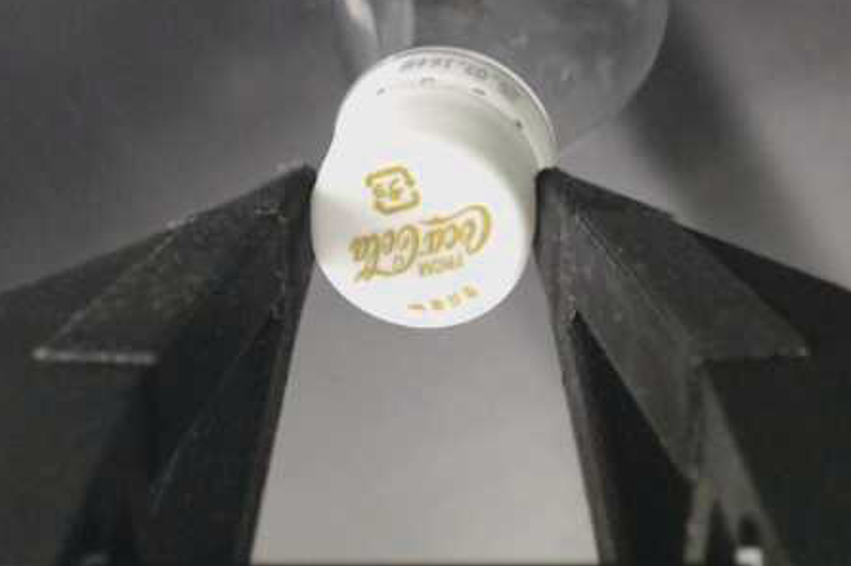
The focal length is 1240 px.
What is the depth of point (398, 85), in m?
0.168
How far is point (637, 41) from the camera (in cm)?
22.1
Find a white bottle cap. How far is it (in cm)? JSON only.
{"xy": [427, 188], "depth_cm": 15.9}
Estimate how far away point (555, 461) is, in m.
0.435
